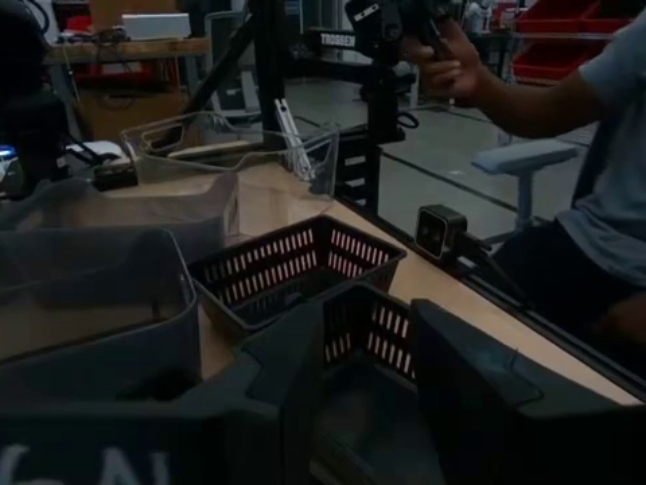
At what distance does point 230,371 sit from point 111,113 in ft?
9.882

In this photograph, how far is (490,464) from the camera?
0.065 meters

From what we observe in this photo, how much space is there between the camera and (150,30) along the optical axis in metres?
2.421

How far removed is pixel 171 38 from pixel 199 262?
8.317 feet

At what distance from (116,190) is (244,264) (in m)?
0.437

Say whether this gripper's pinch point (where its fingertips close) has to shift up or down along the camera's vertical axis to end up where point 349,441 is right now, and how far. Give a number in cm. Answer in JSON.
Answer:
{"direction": "down", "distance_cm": 10.2}

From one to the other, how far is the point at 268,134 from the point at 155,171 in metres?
0.206

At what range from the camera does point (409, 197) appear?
2.829 m

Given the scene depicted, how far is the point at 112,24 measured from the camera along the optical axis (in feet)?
8.415

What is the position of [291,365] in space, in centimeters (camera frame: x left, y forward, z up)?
(0.5, 7.0, -2.0)

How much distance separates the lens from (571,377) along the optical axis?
1.007ft

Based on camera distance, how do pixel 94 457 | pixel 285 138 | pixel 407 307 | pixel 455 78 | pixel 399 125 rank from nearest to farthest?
pixel 94 457
pixel 407 307
pixel 455 78
pixel 285 138
pixel 399 125

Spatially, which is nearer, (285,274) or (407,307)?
(407,307)

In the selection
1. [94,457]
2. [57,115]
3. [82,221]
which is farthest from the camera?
[57,115]

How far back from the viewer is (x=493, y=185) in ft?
9.789

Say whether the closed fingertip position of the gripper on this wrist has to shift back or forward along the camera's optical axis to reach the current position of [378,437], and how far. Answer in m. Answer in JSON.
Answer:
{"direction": "forward", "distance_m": 0.159}

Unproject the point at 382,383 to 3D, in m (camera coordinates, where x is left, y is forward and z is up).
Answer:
(-0.043, 0.306, -0.100)

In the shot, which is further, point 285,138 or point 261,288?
point 285,138

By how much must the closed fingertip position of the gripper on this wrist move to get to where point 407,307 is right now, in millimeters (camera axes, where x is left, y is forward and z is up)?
(-45, 190, -25)

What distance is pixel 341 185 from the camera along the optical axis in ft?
2.872

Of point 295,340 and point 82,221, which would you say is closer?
point 295,340

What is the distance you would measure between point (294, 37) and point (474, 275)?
0.543 metres

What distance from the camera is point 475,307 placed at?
0.384 m

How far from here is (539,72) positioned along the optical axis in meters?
3.240

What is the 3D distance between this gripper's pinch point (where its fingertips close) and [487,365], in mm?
42

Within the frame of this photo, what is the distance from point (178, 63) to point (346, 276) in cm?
300.2

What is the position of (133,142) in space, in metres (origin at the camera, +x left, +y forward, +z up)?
(0.310, 0.723, 0.164)
